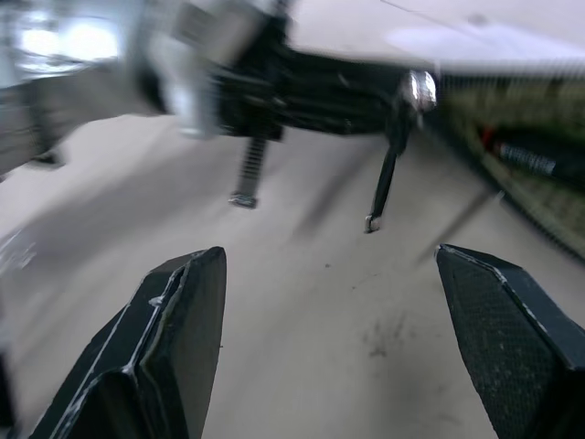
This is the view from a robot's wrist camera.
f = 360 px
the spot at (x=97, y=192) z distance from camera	10.6 inches.
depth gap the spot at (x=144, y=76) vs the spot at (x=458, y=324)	2.7 inches.
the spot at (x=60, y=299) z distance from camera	9.1 inches.
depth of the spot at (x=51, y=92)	6.8 inches.
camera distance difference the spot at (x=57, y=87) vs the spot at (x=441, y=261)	2.8 inches.
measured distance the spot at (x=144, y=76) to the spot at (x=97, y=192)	5.6 inches.
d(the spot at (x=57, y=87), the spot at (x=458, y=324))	7.7 inches.
